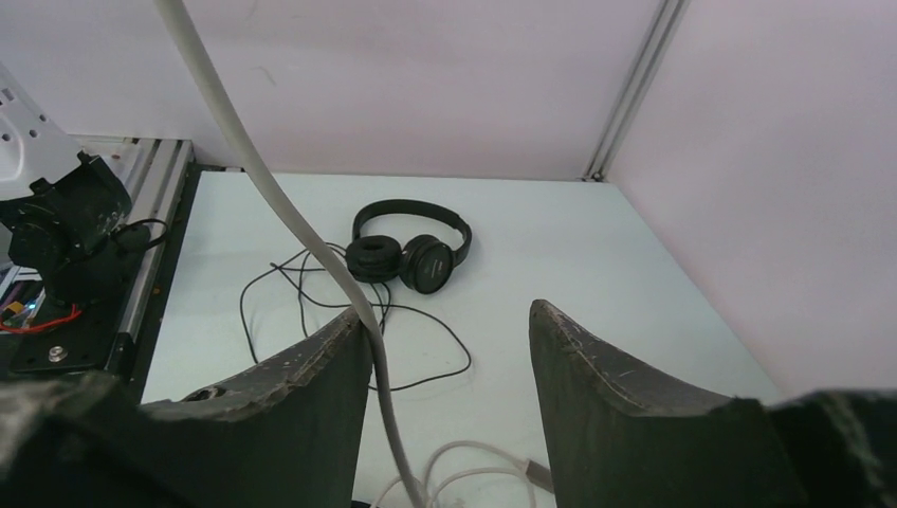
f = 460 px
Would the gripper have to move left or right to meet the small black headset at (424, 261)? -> left
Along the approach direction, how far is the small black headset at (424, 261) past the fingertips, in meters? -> approx. 0.251 meters
